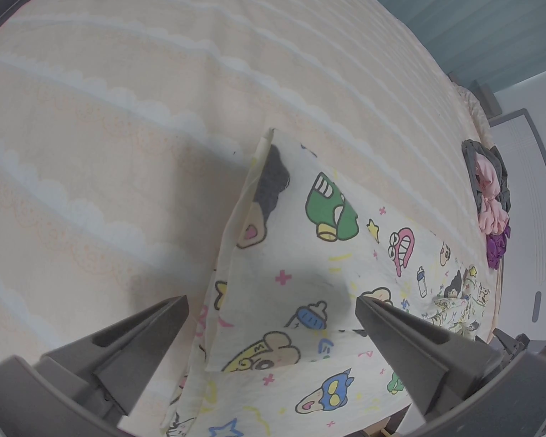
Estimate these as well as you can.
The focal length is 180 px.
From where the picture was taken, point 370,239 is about 13.4 cm away.
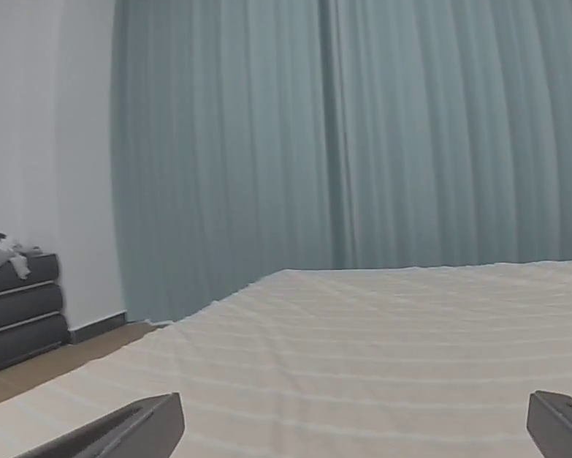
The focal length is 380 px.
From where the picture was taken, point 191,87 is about 217.8 cm away.
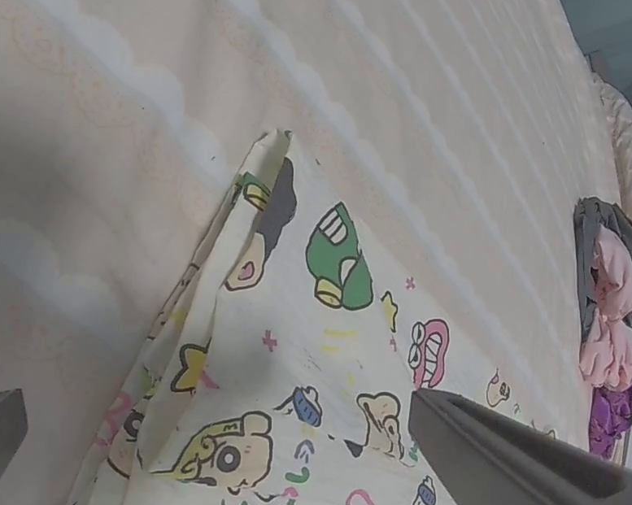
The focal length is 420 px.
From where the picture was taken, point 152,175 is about 14.2 cm away.
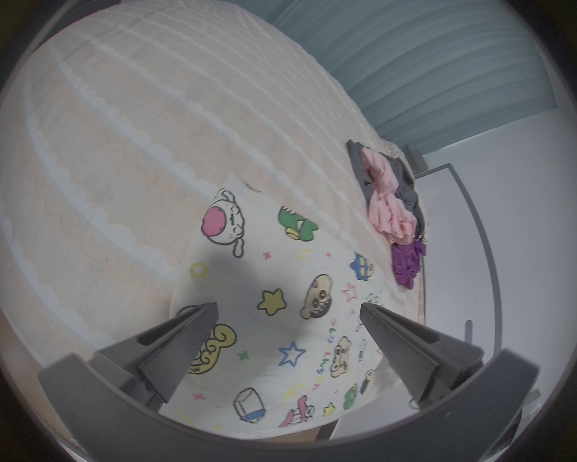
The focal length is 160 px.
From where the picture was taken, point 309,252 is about 15.4 cm away.
